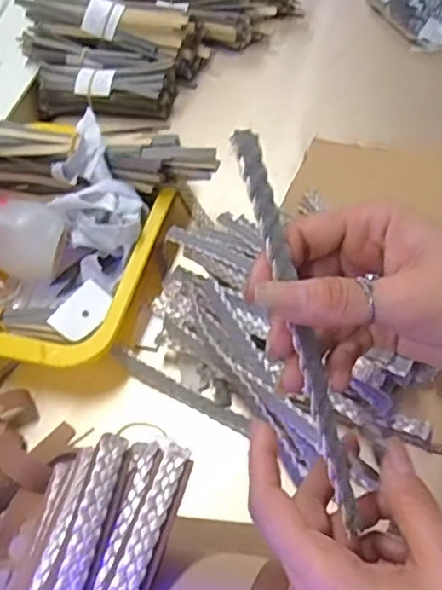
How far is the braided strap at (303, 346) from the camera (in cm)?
26.6
